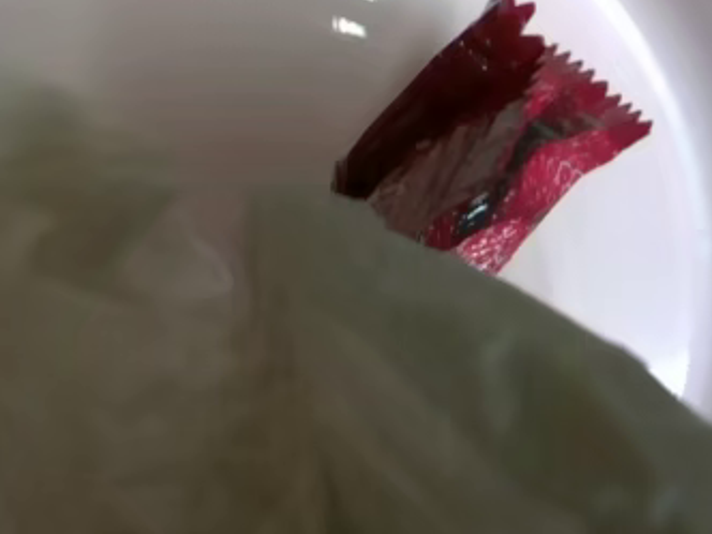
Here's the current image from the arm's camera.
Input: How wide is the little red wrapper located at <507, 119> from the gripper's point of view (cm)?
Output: 3.5
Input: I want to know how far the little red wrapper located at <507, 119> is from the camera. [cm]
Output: 9.6
